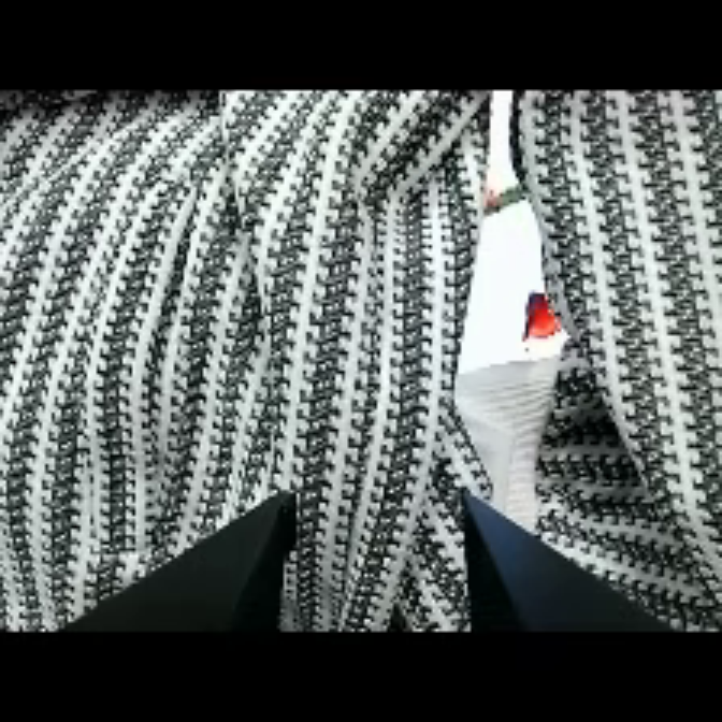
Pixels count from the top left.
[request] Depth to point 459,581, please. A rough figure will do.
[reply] 223 mm.
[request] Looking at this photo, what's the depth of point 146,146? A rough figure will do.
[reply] 250 mm.
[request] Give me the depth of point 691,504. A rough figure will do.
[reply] 213 mm.
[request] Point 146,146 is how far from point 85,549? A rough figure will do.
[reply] 136 mm.
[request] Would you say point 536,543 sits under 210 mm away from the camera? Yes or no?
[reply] Yes.
